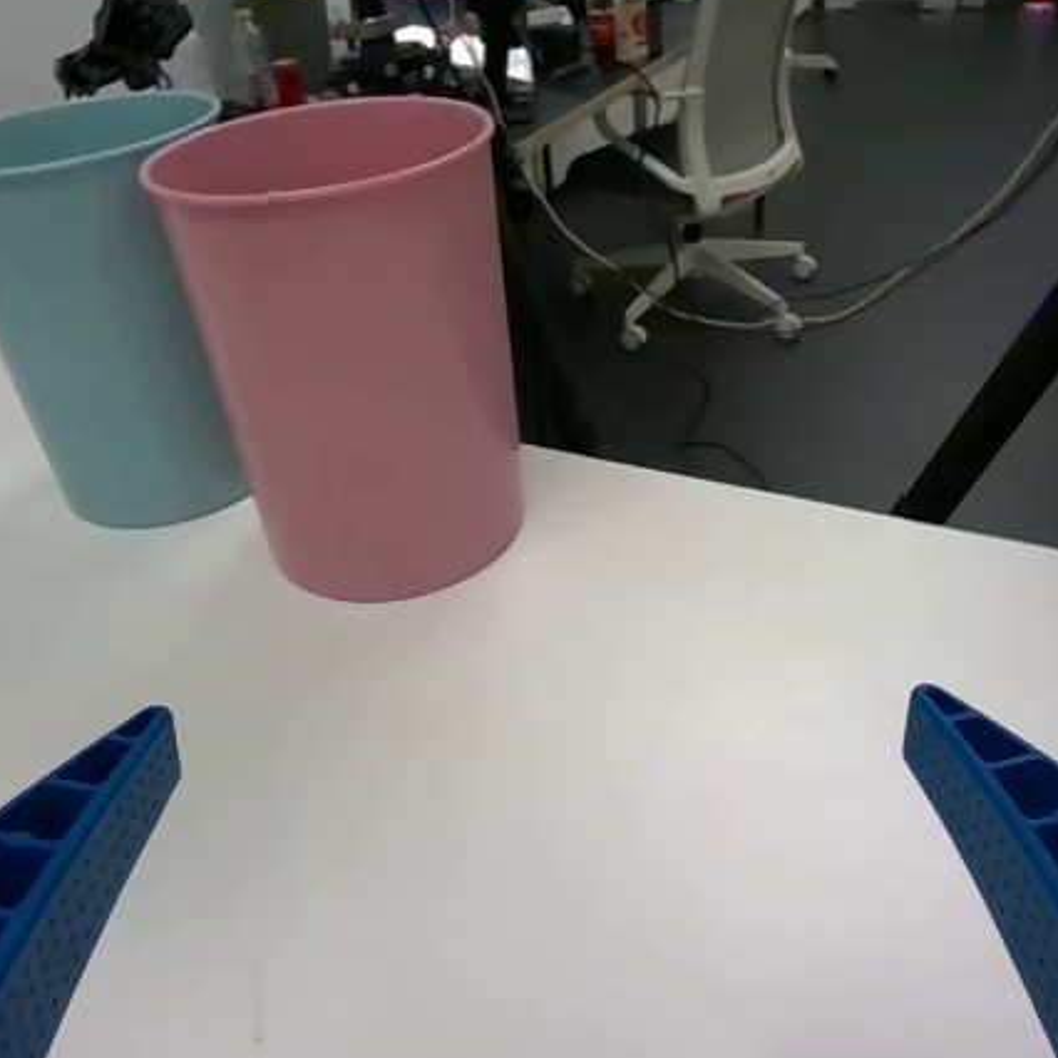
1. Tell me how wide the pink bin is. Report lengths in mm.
142mm
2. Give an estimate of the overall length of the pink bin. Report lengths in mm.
264mm
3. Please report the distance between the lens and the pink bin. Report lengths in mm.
419mm
